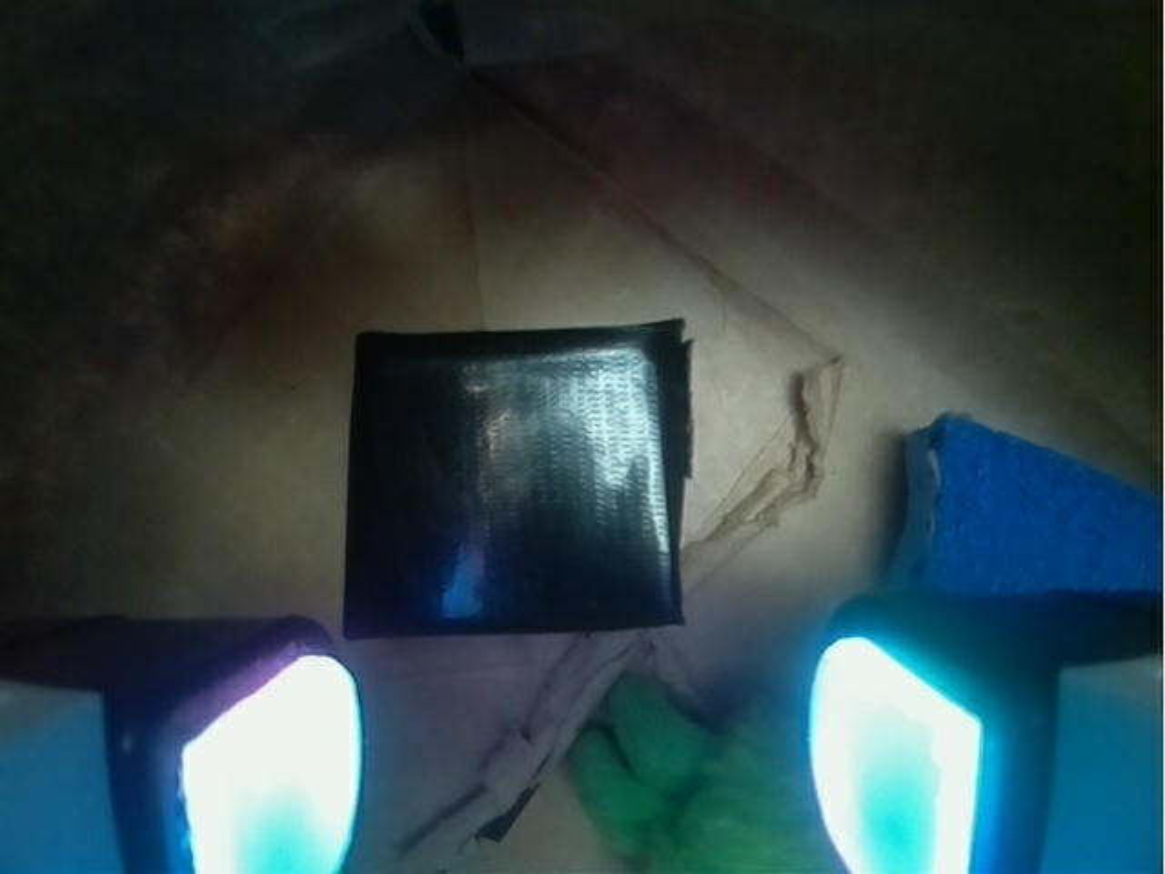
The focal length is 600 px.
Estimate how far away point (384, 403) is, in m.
0.08
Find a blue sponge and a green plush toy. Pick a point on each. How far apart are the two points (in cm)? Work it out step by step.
Blue sponge: at (1005, 518), depth ≈ 8.5 cm
Green plush toy: at (688, 800), depth ≈ 8.4 cm
Gap across the image ≈ 6.2 cm
Depth gap = 8.5 - 8.4 = 0.1 cm
Distance = sqrt(gap across the image^2 + depth gap^2) = sqrt(6.2^2 + 0.1^2) = 6.2 cm
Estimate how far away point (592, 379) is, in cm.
8.1
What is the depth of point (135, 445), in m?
0.10
